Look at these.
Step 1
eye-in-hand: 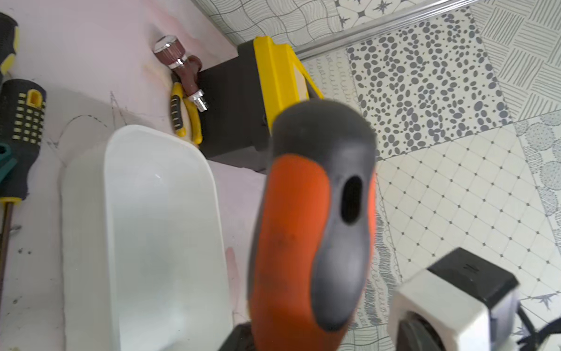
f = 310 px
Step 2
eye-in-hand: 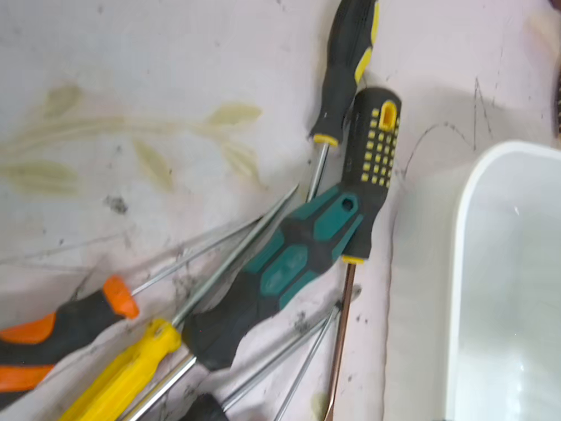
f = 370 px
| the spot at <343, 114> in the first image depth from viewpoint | 8 centimetres |
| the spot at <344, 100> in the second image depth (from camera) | 20 centimetres |
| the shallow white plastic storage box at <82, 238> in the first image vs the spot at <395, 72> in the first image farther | the spot at <395, 72> in the first image |
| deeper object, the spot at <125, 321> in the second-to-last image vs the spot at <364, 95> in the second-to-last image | the spot at <364, 95> in the second-to-last image |
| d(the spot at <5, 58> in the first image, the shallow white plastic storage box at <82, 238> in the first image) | 15 centimetres |
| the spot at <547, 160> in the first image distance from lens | 62 centimetres |
